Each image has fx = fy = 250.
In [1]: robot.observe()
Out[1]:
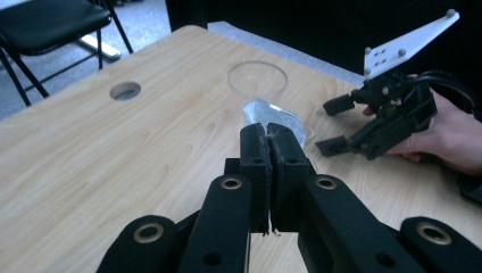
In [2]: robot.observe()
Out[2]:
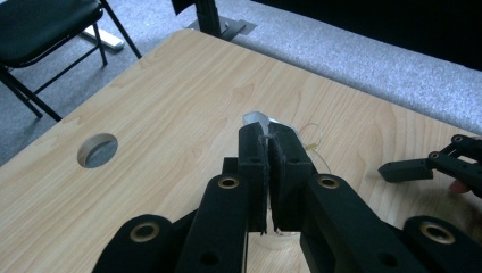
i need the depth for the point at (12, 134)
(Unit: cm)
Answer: 112.0 cm from the camera.
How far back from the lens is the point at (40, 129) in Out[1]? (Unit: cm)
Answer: Estimated at 34.5 cm.
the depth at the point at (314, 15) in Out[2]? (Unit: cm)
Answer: Looks like 116.7 cm.
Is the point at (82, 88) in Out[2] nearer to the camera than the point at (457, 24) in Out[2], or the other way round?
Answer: The closer one is the point at (457, 24) in Out[2].
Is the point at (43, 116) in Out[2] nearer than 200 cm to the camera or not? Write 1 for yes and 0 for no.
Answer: 1
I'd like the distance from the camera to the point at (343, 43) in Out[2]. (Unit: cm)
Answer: Approximately 131.5 cm.
